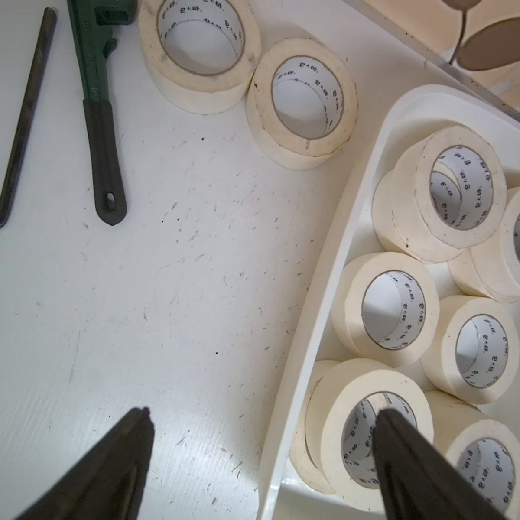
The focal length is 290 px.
Do you agree or disagree: the gripper isn't to the left of the cream masking-tape roll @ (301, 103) in the wrist camera image.
Disagree
Counting everything to the gripper's right as seen by the camera, is the cream masking-tape roll one of the things counted?
Yes
